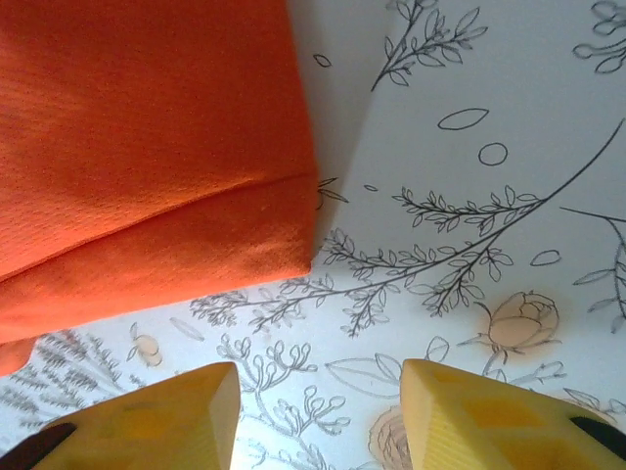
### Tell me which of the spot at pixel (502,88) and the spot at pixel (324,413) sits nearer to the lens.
The spot at pixel (502,88)

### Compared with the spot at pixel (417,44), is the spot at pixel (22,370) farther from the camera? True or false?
True

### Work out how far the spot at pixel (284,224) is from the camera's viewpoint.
Around 9.8 cm

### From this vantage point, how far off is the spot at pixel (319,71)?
Around 9.6 cm

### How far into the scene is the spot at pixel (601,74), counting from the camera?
Around 8.1 cm

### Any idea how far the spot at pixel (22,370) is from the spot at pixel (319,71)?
Around 18.6 cm

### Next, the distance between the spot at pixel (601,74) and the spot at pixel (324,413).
Around 12.5 cm

